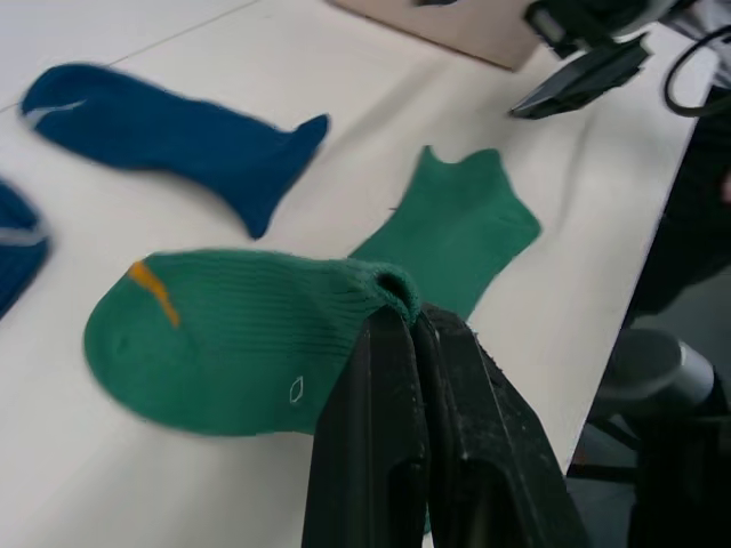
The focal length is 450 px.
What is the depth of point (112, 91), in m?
0.296
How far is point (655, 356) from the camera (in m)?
0.414
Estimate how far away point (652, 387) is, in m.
0.397
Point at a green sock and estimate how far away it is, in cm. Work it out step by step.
Position in the image: (460, 223)
Edges: (406, 192), (508, 262)
Size in the image = √((508 − 406)² + (262 − 192)²) = 124 px
Physical size ≈ 8.0 cm
Distance from the camera = focal length × physical size ÷ size in the image = 450 × 8.0 ÷ 124 = 29.0 cm
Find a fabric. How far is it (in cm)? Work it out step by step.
Position in the image: (110, 117)
Edges: (59, 66), (295, 179)
Size in the image = √((295 − 59)² + (179 − 66)²) = 262 px
Physical size ≈ 17.0 cm
Distance from the camera = focal length × physical size ÷ size in the image = 450 × 17.0 ÷ 262 = 29.2 cm
